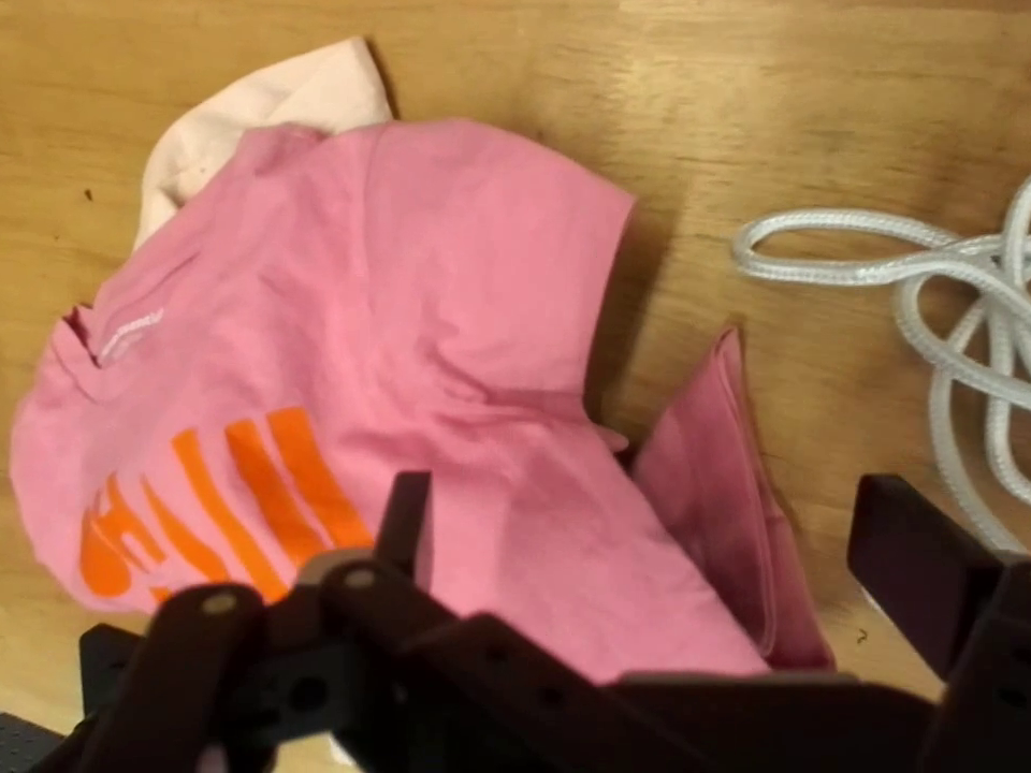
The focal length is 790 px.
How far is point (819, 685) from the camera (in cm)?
9.6
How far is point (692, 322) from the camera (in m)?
0.27
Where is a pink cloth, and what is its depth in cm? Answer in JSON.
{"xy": [338, 329], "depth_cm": 24.2}
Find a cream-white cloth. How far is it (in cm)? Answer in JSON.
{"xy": [319, 89], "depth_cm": 27.1}
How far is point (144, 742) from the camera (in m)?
0.08
